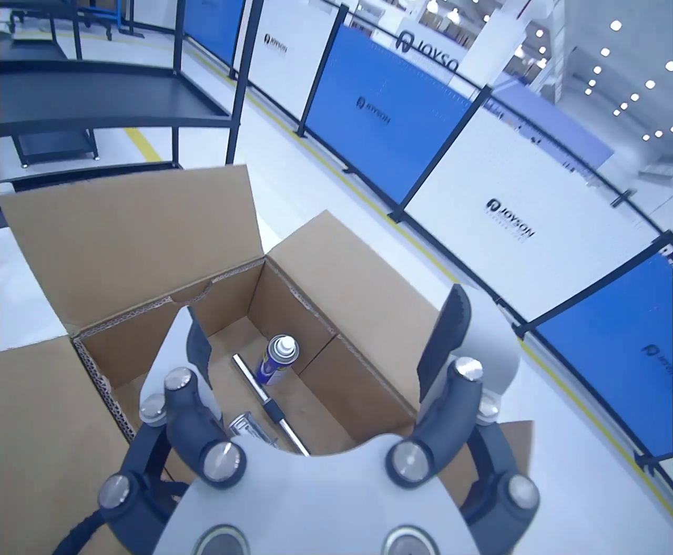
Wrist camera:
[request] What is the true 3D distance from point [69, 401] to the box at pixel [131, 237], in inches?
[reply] Somewhere around 5.5 in.
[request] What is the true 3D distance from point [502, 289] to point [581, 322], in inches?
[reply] Somewhere around 22.7 in.
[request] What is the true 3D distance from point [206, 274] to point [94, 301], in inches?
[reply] Somewhere around 4.0 in.
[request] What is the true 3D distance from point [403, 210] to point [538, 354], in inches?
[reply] Somewhere around 63.4 in.
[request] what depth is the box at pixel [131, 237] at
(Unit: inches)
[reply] Close to 8.9 in.
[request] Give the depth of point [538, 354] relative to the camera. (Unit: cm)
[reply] It's about 189.8 cm away.
